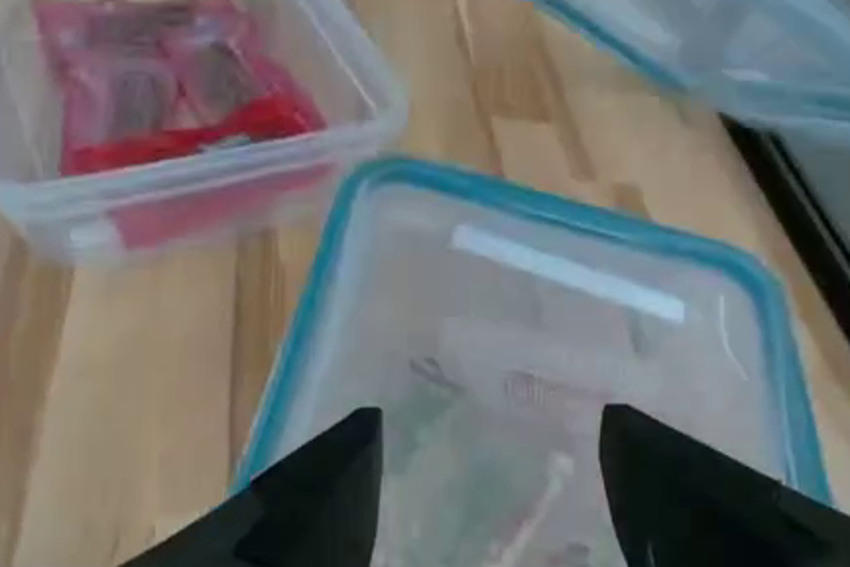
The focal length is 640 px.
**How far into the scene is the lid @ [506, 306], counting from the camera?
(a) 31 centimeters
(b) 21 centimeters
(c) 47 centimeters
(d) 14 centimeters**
(a)

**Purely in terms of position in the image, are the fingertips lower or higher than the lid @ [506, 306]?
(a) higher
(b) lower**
(b)

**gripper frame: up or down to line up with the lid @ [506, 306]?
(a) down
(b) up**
(a)

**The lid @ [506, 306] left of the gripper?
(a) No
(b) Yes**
(a)

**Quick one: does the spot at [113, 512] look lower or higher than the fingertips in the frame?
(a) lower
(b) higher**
(a)

